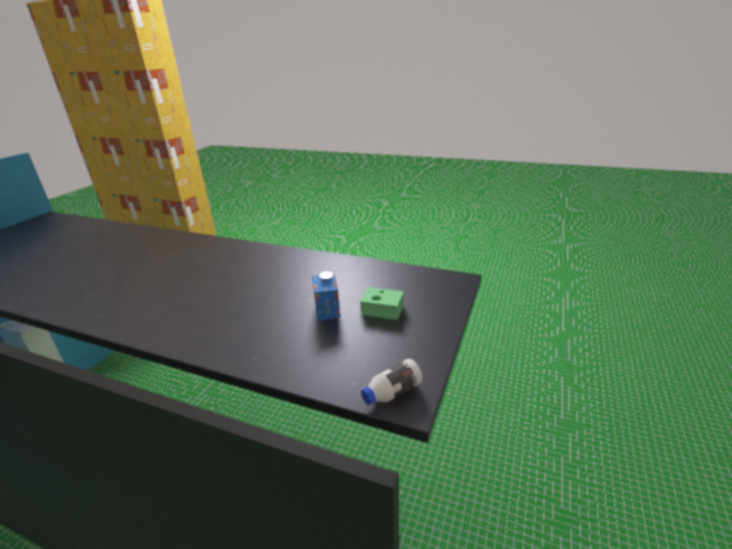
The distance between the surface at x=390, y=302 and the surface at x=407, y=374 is 25.2 centimetres.
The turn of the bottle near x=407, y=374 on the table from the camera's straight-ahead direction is 57 deg.
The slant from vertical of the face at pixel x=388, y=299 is 88 deg.
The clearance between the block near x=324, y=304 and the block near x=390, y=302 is 4.9 centimetres.
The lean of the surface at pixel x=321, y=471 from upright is 0 deg.
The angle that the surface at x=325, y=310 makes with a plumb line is 0 deg.
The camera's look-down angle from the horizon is 29 deg.
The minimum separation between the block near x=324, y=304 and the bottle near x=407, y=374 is 24.6 centimetres.
